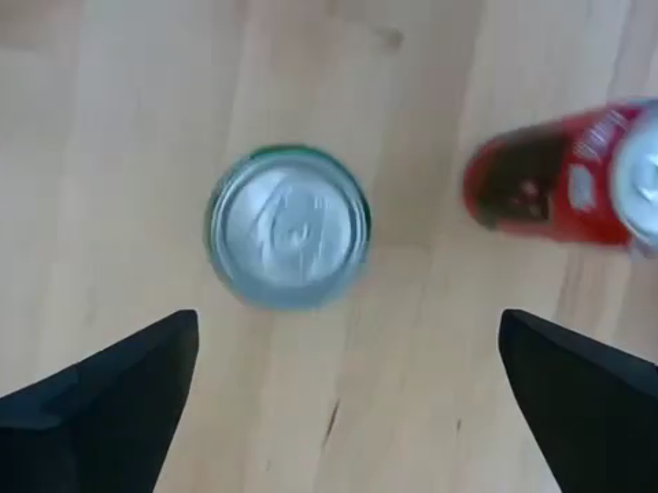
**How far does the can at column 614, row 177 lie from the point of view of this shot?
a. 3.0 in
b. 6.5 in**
b.

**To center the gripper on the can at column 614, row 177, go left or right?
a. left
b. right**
b.

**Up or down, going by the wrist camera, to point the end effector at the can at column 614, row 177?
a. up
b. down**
a.

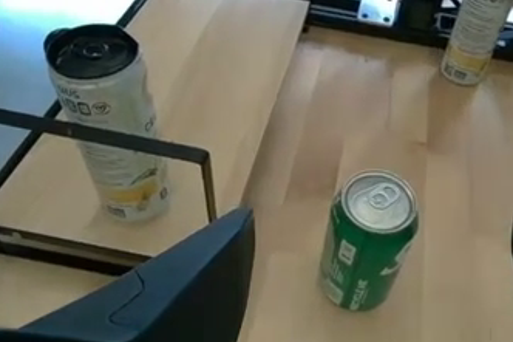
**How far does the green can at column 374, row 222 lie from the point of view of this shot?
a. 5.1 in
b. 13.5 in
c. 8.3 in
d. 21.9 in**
b.

